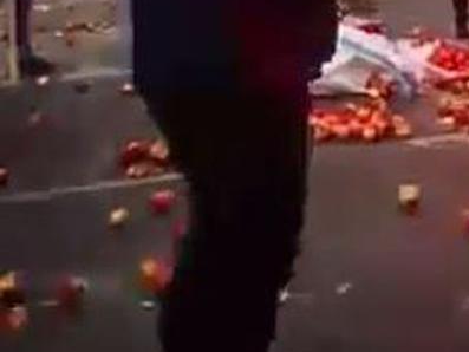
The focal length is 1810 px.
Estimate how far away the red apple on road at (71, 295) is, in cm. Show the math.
Opposite edges: (71, 276), (71, 314)
Real span ≈ 9.8 cm
Span in pixels = 314 - 276 = 38 px
Depth = focal length · real span / span in pixels = 1810 · 9.8 / 38 = 466.8 cm
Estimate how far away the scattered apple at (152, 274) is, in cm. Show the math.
Opposite edges: (154, 257), (154, 296)
Real span ≈ 10.6 cm
Span in pixels = 296 - 257 = 39 px
Depth = focal length · real span / span in pixels = 1810 · 10.6 / 39 = 491.9 cm
